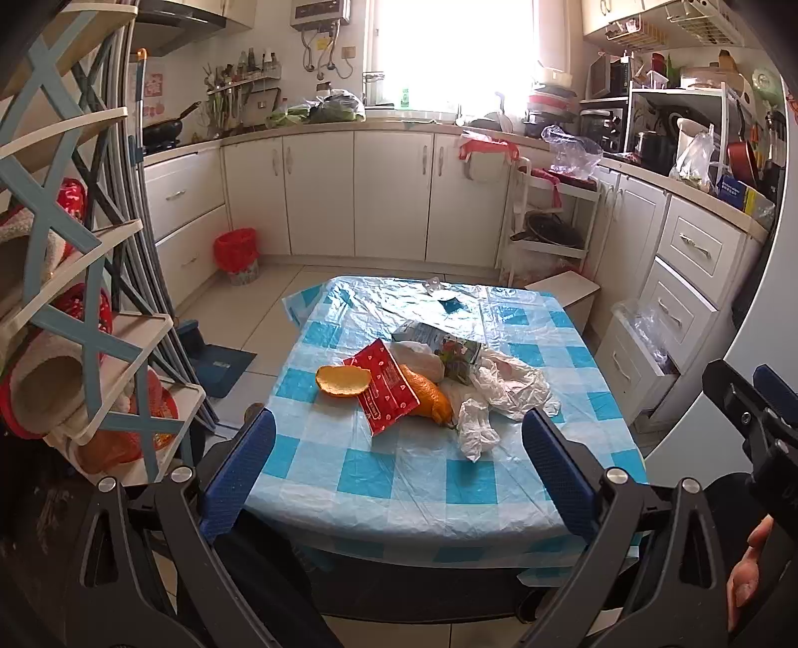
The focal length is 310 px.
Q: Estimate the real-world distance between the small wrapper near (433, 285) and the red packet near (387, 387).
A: 31.2 cm
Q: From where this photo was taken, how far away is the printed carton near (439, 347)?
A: 40.5 cm
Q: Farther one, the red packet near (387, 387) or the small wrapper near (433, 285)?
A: The small wrapper
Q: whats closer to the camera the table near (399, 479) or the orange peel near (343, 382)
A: The table
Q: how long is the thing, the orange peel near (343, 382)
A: 7.2 cm
